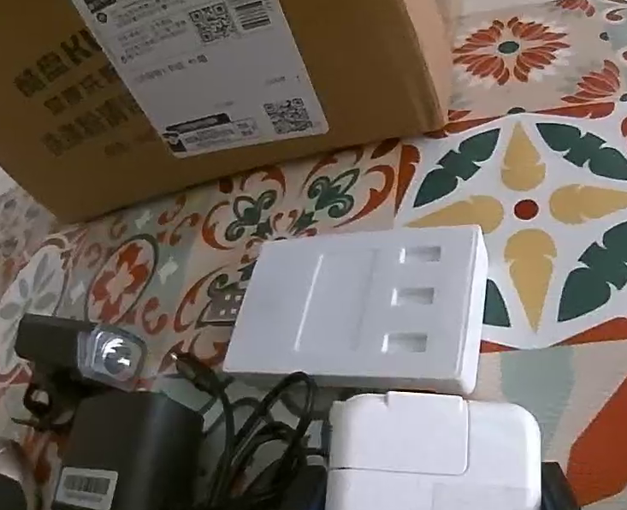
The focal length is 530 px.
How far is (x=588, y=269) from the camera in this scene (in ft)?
0.46

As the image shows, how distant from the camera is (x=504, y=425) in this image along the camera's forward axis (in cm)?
9.9

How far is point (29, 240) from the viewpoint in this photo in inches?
13.34

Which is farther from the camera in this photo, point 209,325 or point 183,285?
point 183,285

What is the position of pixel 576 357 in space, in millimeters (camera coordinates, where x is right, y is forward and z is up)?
(69, 126, -26)

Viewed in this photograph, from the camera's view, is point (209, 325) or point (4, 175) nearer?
point (209, 325)

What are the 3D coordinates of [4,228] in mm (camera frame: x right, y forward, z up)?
(-259, 386, 32)

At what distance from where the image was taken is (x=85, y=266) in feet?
0.89

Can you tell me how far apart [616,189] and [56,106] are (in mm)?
228

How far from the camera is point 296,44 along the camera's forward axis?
172mm

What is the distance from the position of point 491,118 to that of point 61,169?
20.7cm

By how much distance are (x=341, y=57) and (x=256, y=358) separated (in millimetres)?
103

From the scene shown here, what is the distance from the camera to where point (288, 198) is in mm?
217

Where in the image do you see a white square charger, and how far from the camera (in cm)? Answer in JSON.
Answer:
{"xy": [431, 507], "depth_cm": 9.1}

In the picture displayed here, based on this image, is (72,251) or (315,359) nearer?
(315,359)

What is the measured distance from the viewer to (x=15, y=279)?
31.8cm

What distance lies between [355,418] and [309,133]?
0.427 feet

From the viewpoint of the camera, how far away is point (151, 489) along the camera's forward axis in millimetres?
133
